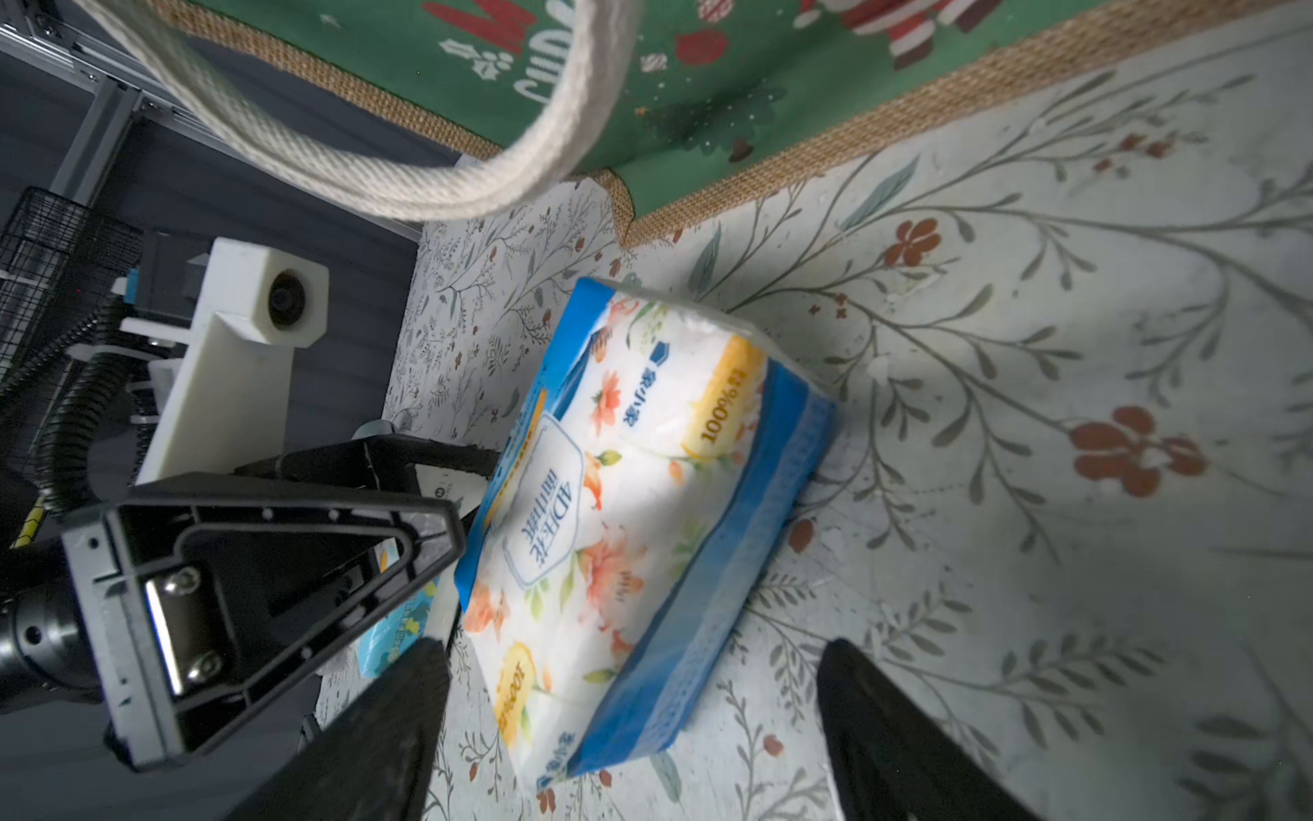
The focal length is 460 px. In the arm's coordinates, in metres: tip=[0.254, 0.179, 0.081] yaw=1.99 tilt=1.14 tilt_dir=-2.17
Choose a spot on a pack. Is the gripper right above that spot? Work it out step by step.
Pack: at (626, 498)
Going straight down, the gripper lands at: (816, 655)
Error right in the image ≈ -0.010 m
Error up in the image ≈ 0.035 m
Image right, in the arm's axes = (cos(yaw), sin(yaw)) = (cos(1.99), sin(1.99)) = (-0.407, 0.913)
Image up, in the arm's axes = (-sin(yaw), cos(yaw)) = (-0.913, -0.407)
Move = error right × image right + error up × image up = -0.010 × (-0.407, 0.913) + 0.035 × (-0.913, -0.407) = (-0.028, -0.023) m
Goal = tip + move = (0.254, 0.179) + (-0.028, -0.023) = (0.226, 0.156) m
Length of the move = √((-0.028)² + (-0.023)²) = 0.036 m
Lined up (within 0.02 m)? 0.036 ≥ 0.02, so no
